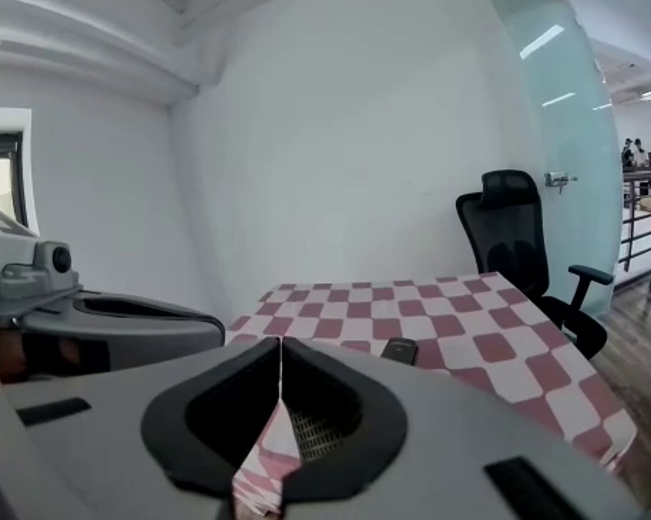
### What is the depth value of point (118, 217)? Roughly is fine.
About 86 cm.

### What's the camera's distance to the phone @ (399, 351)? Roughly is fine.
About 35 cm.

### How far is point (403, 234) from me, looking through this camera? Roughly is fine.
About 121 cm.

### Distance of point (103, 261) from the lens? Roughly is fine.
About 77 cm.

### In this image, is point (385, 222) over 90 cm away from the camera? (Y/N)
Y.

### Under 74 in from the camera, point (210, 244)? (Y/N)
Y.

